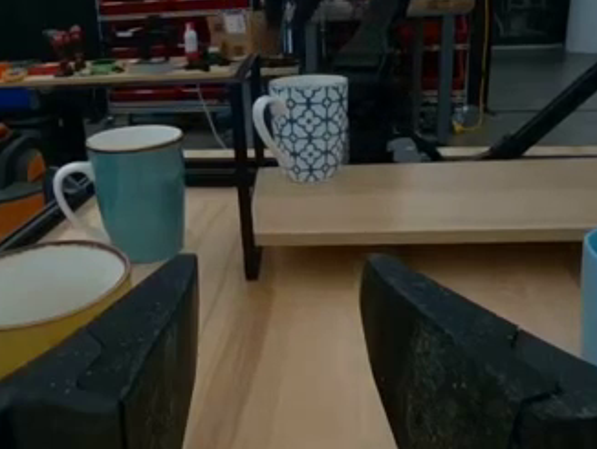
With +z pointing forward from the camera, does the pale teal mug at column 132, row 167 have the greater z coordinate compared with the yellow mug at column 22, row 299?
=> yes
If the photo were read like a map with north at the top, which of the pale teal mug at column 132, row 167 or the yellow mug at column 22, row 299 would be further north?
=> the pale teal mug
Imagine walking toward the camera from a point far beyond both objects along its line of sight. Which would you reach second, the yellow mug at column 22, row 299 or the pale teal mug at column 132, row 167?
=> the yellow mug
